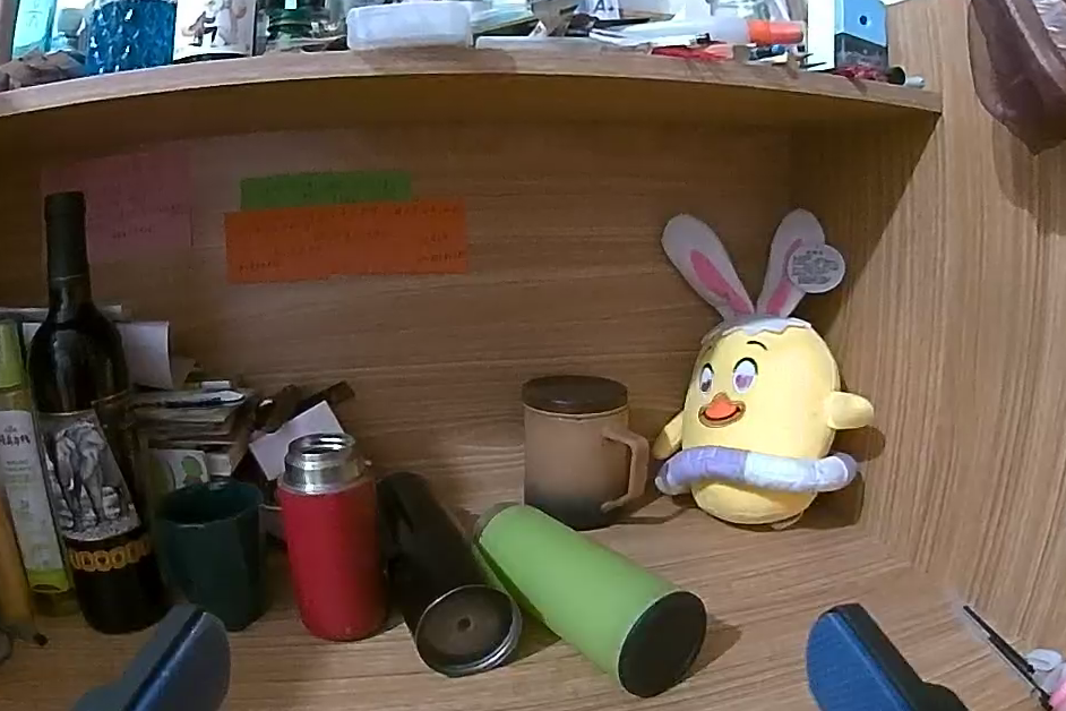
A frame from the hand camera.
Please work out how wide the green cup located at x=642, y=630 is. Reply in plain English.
To grasp the green cup located at x=642, y=630, the gripper must open about 60 mm.
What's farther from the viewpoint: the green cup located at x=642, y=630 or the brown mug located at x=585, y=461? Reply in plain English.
Ranking the green cup located at x=642, y=630 and the brown mug located at x=585, y=461 by depth, the farther comes out as the brown mug.
